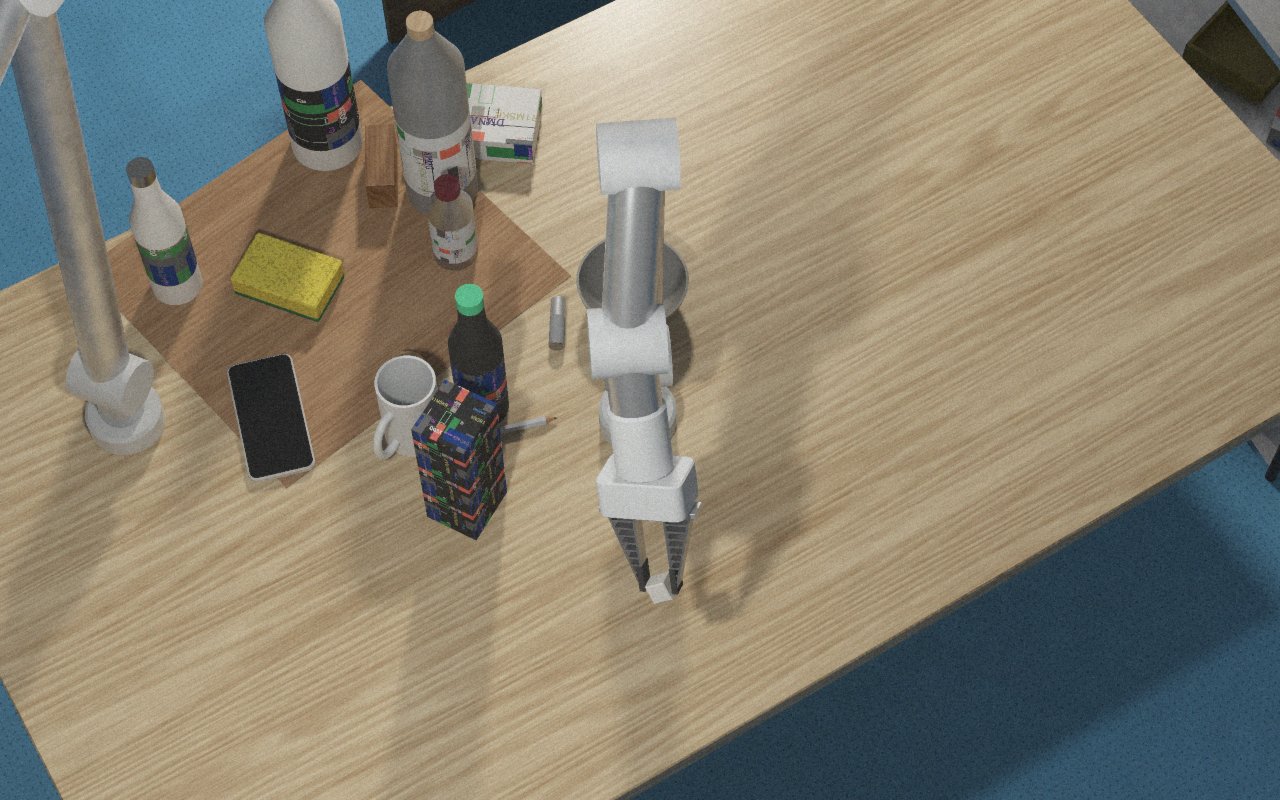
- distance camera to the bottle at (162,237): 2.58 m
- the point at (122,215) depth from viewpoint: 3.70 m
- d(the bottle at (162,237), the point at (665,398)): 0.60 m
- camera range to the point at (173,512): 2.55 m
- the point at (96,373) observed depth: 2.48 m
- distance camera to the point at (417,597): 2.50 m
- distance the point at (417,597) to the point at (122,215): 1.44 m
